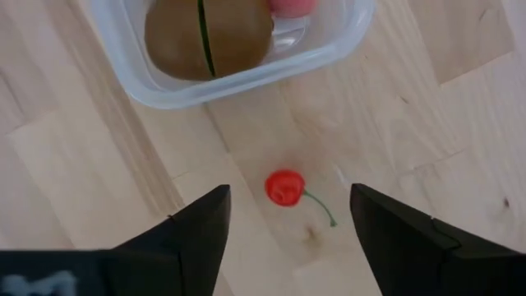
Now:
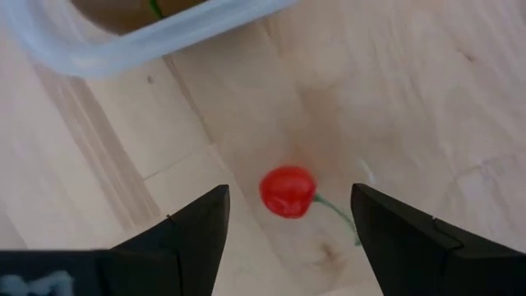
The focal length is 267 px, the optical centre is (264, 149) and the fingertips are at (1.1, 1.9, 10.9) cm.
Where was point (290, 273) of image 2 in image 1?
[283, 248]
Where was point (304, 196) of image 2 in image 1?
[296, 191]
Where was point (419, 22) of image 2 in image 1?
[374, 74]
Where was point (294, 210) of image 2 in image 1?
[289, 201]
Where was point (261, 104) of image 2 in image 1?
[267, 127]
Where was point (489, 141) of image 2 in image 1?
[418, 154]
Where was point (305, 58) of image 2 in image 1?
[301, 100]
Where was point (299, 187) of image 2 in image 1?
[293, 184]
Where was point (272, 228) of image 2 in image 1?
[271, 213]
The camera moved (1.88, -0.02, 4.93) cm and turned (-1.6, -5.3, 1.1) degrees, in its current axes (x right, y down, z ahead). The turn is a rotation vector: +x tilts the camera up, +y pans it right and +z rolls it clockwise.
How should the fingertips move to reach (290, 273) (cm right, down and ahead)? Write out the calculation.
Same point in image 1: (283, 248)
Lens distortion: small
With the camera's turn undone = (283, 248) rotated by (1.6, 5.3, -1.1) degrees = (310, 240)
Disparity in y = 240 − 273 = -33 px
Pixels from centre = 240 − 149 = 91 px
Depth = (focal length × move down − pixels from centre × move ahead) / disparity = (267 × (-0.02) − 91 × 4.93) / (-33) = (-5.34 − 448.63) / (-33) = -453.97 / (-33) = 13.8 cm
Right of the camera = (x − centre x) × depth / focal length = (290 − 264) × 13.8 / 267 = 1.3 cm
Down from the camera = (y − centre y) × depth / focal length = (273 − 149) × 13.8 / 267 = 6.4 cm
From the fingertips = (right, down, depth) − fingertips = (1.3, 6.4, 13.8) − (1.1, 1.9, 10.9) = (0.2, 4.5, 2.9) cm
Between the fingers? no
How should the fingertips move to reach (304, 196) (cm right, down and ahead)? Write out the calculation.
Same point in image 1: (296, 191)
Lens distortion: small
With the camera's turn undone = (296, 191) rotated by (1.6, 5.3, -1.1) degrees = (322, 183)
Disparity in x = 322 − 304 = 18 px
Pixels from centre = 322 − 264 = 58 px
Depth = (focal length × move right − pixels from centre × move ahead) / disparity = (267 × 1.88 − 58 × 4.93) / 18 = (501.96 − 285.94) / 18 = 216.02 / 18 = 12.0 cm
Right of the camera = (x − centre x) × depth / focal length = (304 − 264) × 12.0 / 267 = 1.8 cm
Down from the camera = (y − centre y) × depth / focal length = (196 − 149) × 12.0 / 267 = 2.1 cm
From the fingertips = (right, down, depth) − fingertips = (1.8, 2.1, 12.0) − (1.1, 1.9, 10.9) = (0.7, 0.2, 1.1) cm
Between the fingers? maybe
